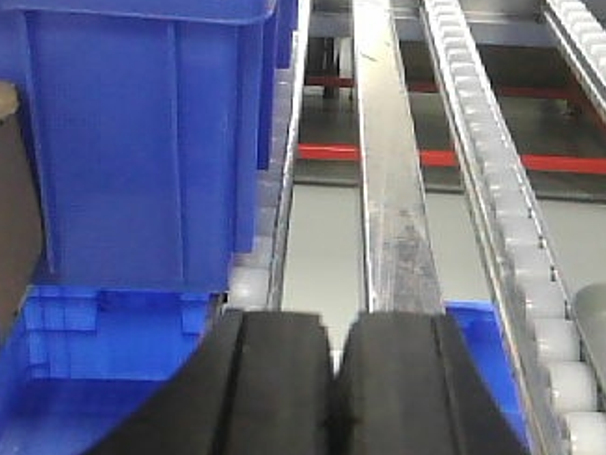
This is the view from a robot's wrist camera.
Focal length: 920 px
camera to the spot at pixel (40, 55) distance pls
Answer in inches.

Approximately 16.1in.

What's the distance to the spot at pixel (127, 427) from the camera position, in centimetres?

Roughly 9.1cm.

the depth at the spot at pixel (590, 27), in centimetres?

The camera is 99.4cm from the spot at pixel (590, 27).

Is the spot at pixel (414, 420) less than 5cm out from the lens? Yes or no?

No

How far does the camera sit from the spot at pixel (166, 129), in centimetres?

I'd estimate 43.6cm.

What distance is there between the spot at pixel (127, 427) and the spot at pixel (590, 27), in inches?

Best guess: 39.0in.

